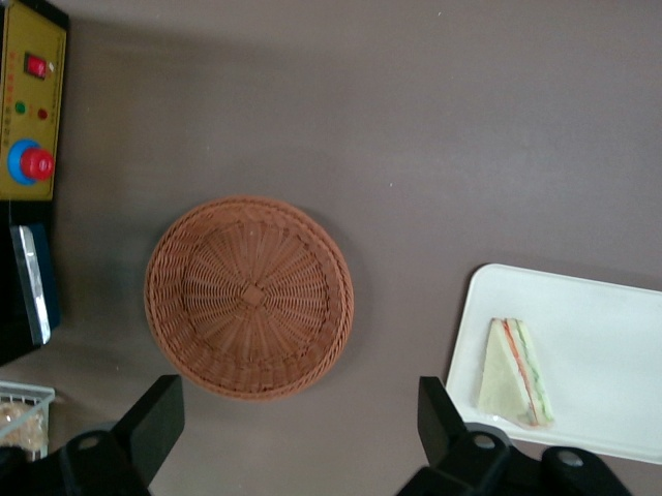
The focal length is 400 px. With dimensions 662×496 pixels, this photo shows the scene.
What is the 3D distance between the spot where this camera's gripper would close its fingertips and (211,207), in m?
0.415

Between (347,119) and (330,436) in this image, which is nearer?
(347,119)

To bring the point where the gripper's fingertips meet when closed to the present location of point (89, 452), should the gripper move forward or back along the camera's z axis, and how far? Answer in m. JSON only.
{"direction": "back", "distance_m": 0.064}

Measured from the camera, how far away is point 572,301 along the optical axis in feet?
1.918

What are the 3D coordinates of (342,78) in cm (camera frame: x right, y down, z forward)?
(1.2, -24.0, 54.7)

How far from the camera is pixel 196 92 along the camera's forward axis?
55.8 cm

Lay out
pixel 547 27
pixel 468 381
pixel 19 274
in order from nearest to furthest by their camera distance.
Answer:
1. pixel 19 274
2. pixel 547 27
3. pixel 468 381

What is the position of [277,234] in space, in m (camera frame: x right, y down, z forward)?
(-0.080, -0.028, 0.573)

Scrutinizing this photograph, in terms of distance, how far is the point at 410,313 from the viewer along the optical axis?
0.600 m

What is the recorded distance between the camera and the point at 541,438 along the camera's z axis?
62.4 cm

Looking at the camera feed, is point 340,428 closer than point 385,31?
No

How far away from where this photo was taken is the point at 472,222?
1.880 ft

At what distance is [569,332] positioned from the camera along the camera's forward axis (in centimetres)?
59.3

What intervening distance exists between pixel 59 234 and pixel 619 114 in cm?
81.7

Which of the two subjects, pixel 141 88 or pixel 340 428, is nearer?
pixel 141 88

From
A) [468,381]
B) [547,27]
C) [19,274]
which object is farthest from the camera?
[468,381]

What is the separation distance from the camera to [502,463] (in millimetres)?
96

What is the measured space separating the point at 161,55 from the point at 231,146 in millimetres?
154

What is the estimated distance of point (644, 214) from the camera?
56.1 cm

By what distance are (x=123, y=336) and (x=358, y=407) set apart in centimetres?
38.4

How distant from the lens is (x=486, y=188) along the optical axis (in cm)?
56.4

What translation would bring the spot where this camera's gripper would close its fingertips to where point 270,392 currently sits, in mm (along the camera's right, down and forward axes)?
(-78, 145, 407)

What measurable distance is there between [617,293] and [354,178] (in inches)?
16.45

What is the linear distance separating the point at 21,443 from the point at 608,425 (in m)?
0.901

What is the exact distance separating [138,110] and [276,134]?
20.1 centimetres

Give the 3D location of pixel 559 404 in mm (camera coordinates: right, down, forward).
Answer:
(347, 233, 613)

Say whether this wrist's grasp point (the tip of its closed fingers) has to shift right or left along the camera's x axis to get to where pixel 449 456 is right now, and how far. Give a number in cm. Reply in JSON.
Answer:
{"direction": "right", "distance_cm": 4.1}
